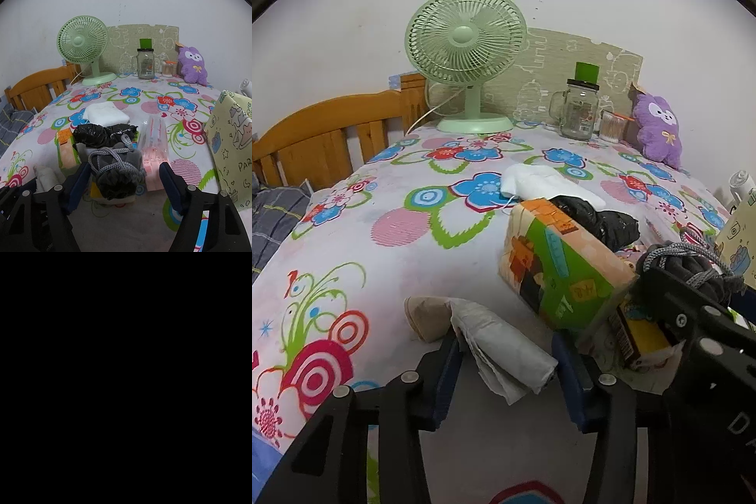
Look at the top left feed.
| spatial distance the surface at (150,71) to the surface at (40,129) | 46.4 centimetres |
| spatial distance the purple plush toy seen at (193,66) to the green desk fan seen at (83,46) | 47.0 centimetres |
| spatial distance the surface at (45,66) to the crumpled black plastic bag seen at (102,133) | 80.3 centimetres |
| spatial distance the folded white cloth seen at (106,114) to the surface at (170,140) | 13.5 centimetres |
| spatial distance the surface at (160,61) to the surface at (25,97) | 108.8 centimetres |
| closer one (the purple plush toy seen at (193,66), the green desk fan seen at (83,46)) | The green desk fan |
